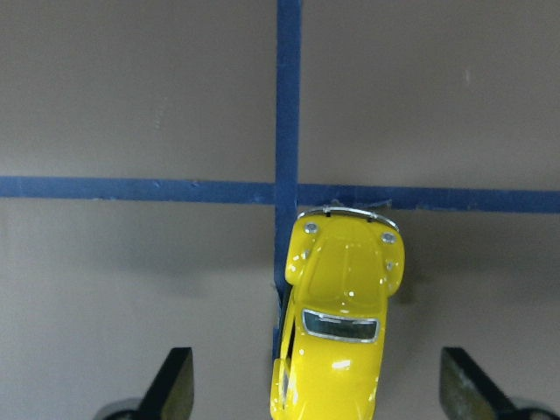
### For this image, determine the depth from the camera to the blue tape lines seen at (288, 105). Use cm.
17.3

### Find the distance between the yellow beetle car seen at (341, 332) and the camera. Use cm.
15.5

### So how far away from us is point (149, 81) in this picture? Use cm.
17.4

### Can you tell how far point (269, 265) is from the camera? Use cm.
18.9

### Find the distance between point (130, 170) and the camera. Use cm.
18.3

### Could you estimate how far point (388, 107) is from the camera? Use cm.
17.1

